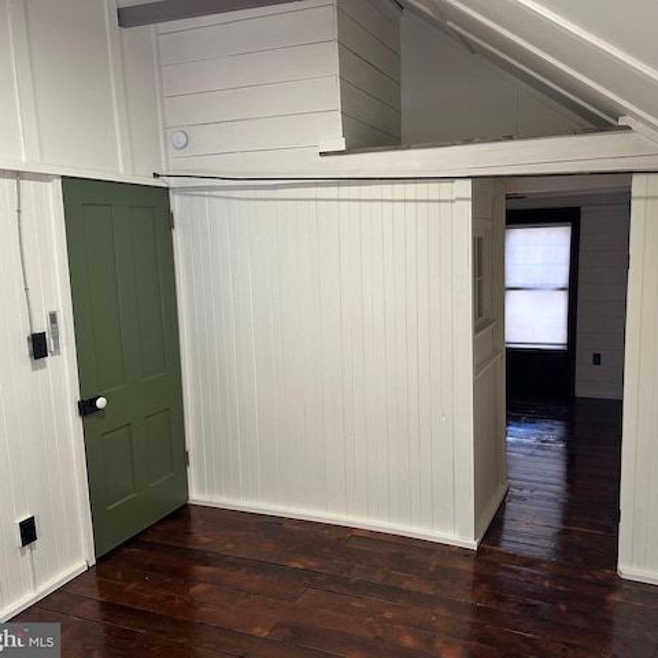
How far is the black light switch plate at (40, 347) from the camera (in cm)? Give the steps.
Edges: (37, 332), (40, 359)
True size ≈ 12.9 cm
Size in the image = √((40 - 37)² + (359 - 332)²) = 27 px
Focal length ≈ 590 px
Distance = focal length · true size / size in the image = 590 · 12.9 / 27 = 281.9 cm
